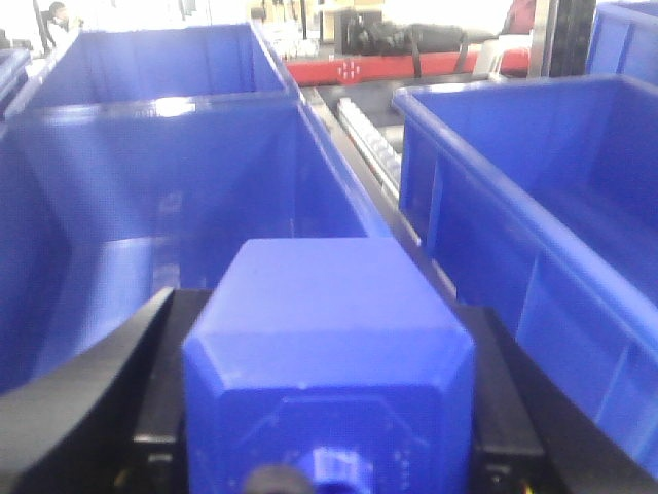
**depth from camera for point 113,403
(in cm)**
Looks like 7.6 cm.

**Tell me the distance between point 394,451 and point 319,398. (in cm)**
It comes to 1.3 cm.

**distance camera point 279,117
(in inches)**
24.6 in or so.

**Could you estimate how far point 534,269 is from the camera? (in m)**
Looks like 0.396 m.

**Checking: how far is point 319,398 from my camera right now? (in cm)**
Roughly 6.6 cm.

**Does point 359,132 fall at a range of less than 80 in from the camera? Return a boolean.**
True

